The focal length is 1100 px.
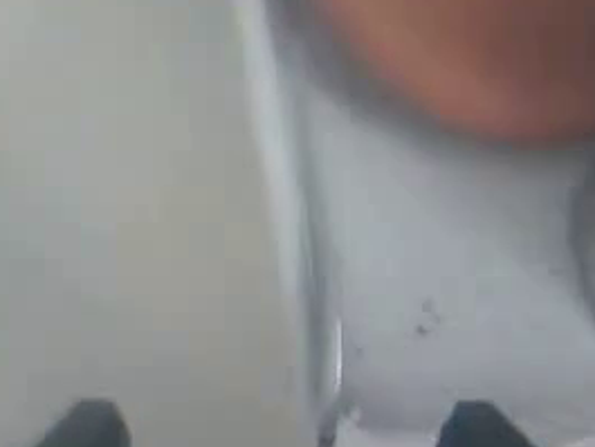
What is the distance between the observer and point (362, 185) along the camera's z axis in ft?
0.812

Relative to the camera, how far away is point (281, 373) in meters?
0.248

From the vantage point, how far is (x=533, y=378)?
24.5 cm

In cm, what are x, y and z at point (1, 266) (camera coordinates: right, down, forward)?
(-6.7, 1.0, 25.1)

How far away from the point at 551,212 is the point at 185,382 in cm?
9.1

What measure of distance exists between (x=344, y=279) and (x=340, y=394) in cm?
2.5

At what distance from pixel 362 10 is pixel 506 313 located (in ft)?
0.271

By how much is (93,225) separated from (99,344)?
0.027m

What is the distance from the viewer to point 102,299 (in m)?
0.250

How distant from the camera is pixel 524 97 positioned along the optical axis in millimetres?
209

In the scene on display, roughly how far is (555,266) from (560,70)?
54mm

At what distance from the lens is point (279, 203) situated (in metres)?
0.246

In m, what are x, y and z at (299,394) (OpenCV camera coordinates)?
(0.000, 0.038, 0.245)

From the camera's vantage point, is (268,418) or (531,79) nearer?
(531,79)

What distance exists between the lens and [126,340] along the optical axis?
0.248m

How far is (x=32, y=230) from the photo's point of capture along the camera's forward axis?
253 mm

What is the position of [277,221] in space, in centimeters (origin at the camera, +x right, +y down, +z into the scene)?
(-0.5, -0.1, 24.6)

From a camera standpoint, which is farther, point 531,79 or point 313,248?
point 313,248

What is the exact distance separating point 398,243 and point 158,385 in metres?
0.062

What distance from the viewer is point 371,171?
248mm
